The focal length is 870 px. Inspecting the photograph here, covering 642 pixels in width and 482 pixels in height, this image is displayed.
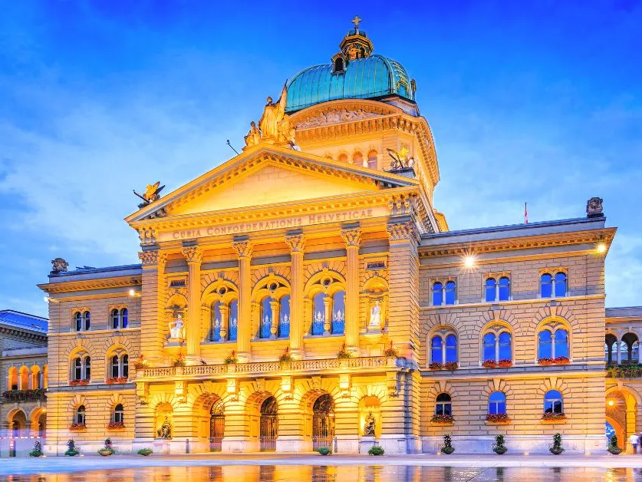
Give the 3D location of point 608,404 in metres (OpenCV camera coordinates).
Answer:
(23.01, 13.05, 70.53)

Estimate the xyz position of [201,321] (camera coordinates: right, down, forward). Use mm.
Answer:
(-8784, 5881, 63688)

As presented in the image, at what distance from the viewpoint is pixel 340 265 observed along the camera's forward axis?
6130cm

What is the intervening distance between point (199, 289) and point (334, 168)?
44.0 ft

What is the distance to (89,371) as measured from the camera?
7068 cm

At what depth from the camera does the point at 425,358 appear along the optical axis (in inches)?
2432

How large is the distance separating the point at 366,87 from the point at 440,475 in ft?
174

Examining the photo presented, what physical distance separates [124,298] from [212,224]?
11.5 m

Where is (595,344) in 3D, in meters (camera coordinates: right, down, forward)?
(18.21, 6.90, 58.43)

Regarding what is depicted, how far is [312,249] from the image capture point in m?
62.5

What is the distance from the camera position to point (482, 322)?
2400 inches

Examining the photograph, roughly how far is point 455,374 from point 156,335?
71.4 feet

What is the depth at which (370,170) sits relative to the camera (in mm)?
59672

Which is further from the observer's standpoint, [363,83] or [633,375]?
[363,83]

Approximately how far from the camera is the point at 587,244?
59.3m

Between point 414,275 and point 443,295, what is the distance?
329 cm

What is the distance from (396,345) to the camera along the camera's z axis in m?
57.3

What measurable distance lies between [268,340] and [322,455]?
442 inches

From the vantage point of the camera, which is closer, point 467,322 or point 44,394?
point 467,322

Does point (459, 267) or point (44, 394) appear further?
point (44, 394)

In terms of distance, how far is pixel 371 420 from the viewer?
56855 mm
